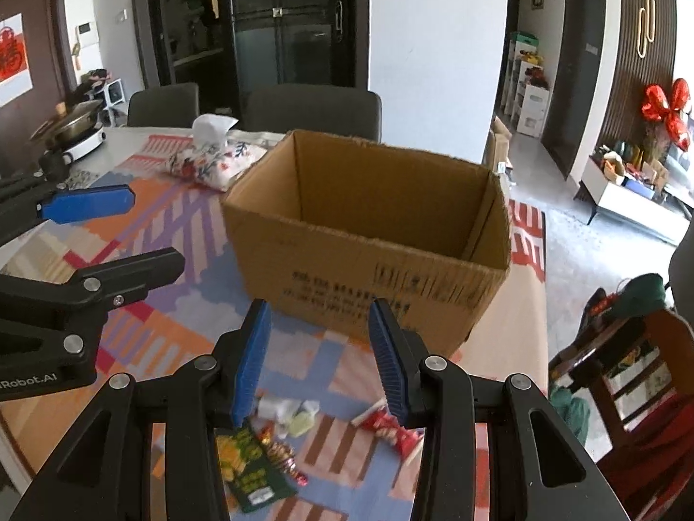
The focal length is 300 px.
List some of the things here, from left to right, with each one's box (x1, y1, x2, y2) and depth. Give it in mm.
black chair: [127, 83, 199, 128]; 899 mm
white plastic wrapper: [166, 114, 267, 191]; 502 mm
brown cardboard box: [223, 131, 510, 356]; 412 mm
black chair: [243, 84, 381, 141]; 738 mm
red candy wrapper: [351, 398, 423, 465]; 216 mm
brown cardboard box: [483, 117, 512, 173]; 1260 mm
white storage shelf: [500, 40, 537, 116]; 2758 mm
white storage shelf: [505, 60, 540, 119]; 2621 mm
white storage shelf: [513, 84, 550, 138]; 2585 mm

